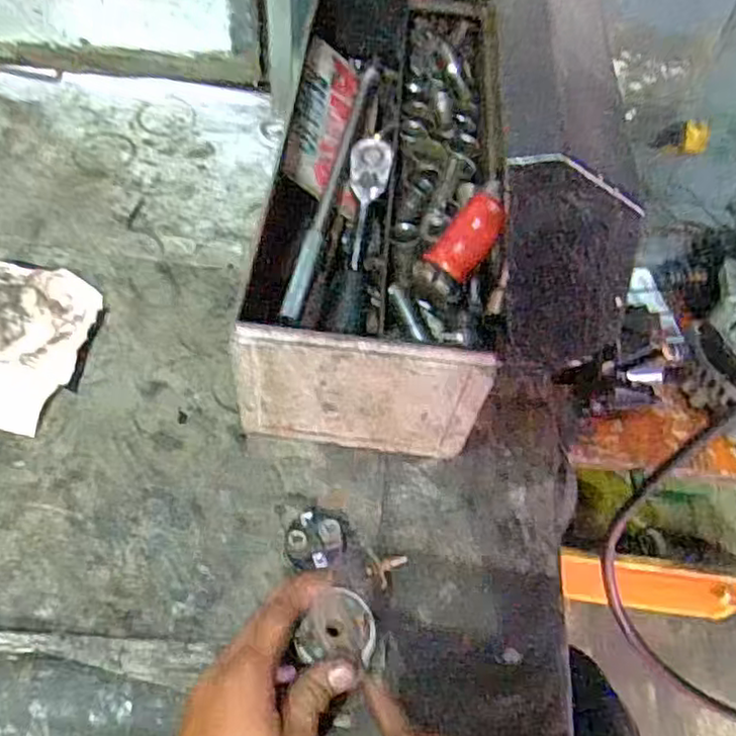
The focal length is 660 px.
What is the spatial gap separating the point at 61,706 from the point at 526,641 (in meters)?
0.33

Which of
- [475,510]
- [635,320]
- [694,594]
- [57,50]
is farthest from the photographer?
[694,594]

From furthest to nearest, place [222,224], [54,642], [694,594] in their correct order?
[694,594]
[222,224]
[54,642]

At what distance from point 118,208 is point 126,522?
356 mm

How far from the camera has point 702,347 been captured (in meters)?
0.66

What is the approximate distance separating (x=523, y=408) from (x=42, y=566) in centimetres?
41.3

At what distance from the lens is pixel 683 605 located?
1.09 m

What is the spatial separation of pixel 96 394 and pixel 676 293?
631 mm

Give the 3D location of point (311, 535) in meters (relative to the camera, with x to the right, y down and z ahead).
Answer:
(-0.042, 0.126, 0.496)

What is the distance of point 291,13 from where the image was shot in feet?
2.17

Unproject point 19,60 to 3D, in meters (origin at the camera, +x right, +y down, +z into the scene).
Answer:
(-0.436, -0.385, 0.812)

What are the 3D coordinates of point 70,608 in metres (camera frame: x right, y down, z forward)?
(-0.219, 0.177, 0.479)

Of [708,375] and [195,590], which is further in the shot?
[708,375]

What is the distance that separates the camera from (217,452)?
1.824 ft

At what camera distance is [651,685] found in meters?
1.03

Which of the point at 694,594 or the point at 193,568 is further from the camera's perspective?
the point at 694,594

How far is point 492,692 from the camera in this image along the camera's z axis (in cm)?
47.2

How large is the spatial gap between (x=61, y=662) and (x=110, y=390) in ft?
0.74

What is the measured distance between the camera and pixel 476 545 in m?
0.53

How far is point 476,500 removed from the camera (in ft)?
1.80

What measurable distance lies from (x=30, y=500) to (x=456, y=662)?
35.4 cm

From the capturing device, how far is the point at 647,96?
34.34 inches
